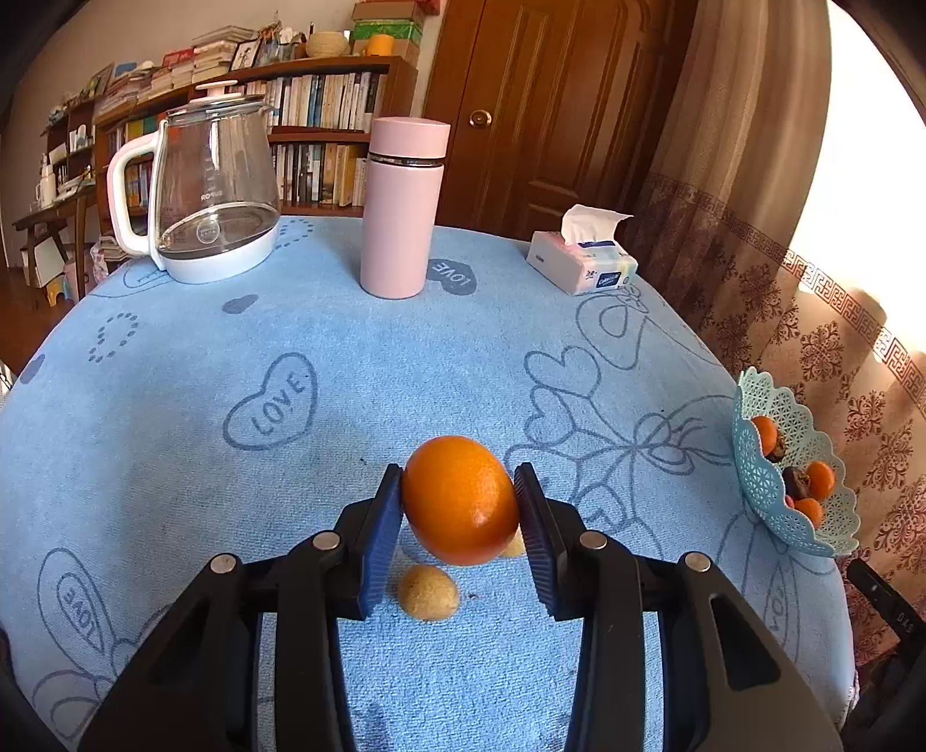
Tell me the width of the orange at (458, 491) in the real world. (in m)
0.034m
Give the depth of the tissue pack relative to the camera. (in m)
0.373m
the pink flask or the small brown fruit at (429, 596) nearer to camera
the small brown fruit
